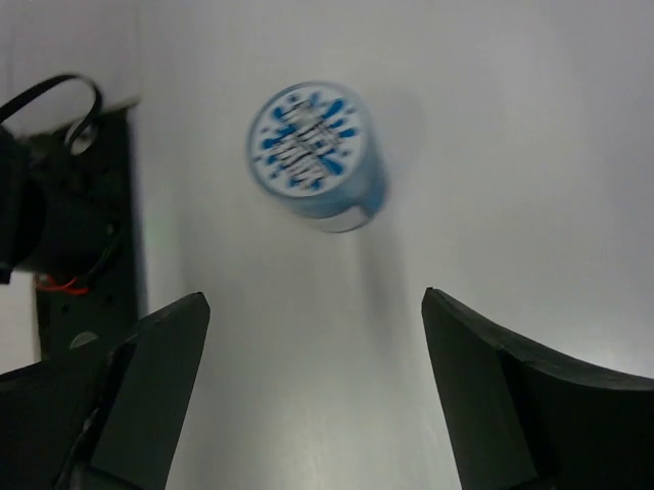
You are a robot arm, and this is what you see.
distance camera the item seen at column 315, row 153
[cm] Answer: That's 19.8 centimeters.
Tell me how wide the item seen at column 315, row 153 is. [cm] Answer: My estimate is 6.3 centimeters.
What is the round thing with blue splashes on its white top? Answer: It is a small blue tub or container with a printed white lid.
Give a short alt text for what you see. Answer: Small blue container ahead of open gripper jaws
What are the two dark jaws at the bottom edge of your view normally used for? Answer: They are used for gripping and holding objects.
